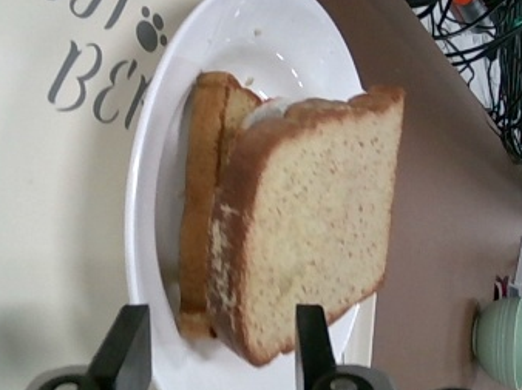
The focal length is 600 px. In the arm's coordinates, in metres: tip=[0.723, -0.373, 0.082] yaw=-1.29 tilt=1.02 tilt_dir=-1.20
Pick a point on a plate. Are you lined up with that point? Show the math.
Plate: pixel (260, 28)
Going straight down, the gripper lands at: (31, 292)
Error right in the image ≈ 0.120 m
Error up in the image ≈ 0.103 m
Image right, in the arm's axes = (cos(yaw), sin(yaw)) = (cos(-1.29), sin(-1.29)) = (0.277, -0.961)
Image up, in the arm's axes = (-sin(yaw), cos(yaw)) = (0.961, 0.277)
Move = error right * image right + error up * image up = 0.120 * (0.277, -0.961) + 0.103 * (0.961, 0.277) = (0.132, -0.087) m
Target = tip + move = (0.723, -0.373) + (0.132, -0.087) = (0.855, -0.460) m
Length of the move = sqrt(0.132^2 + (-0.087)^2) = 0.158 m
Lined up (within 0.02 m)? 0.158 >= 0.02, so no
